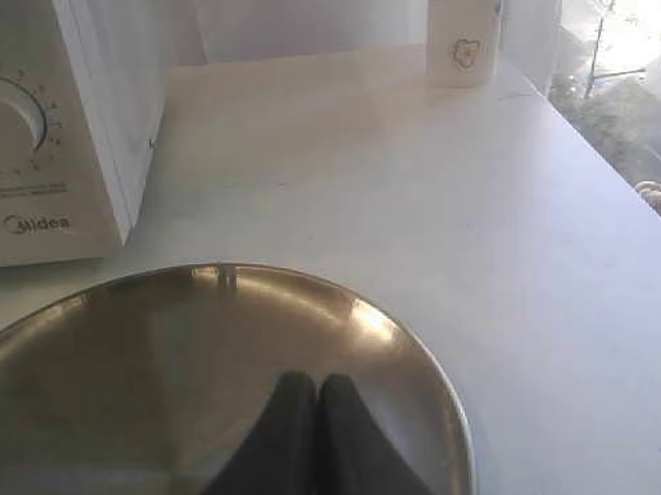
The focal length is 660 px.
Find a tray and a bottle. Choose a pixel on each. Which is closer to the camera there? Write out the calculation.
Tray: pixel (38, 411), depth ≈ 31.0 cm
Bottle: pixel (468, 18), depth ≈ 57.5 cm
Comparison: 31.0 < 57.5
Answer: tray
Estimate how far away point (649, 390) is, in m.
0.302
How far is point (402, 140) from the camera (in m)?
0.519
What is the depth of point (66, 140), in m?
0.346
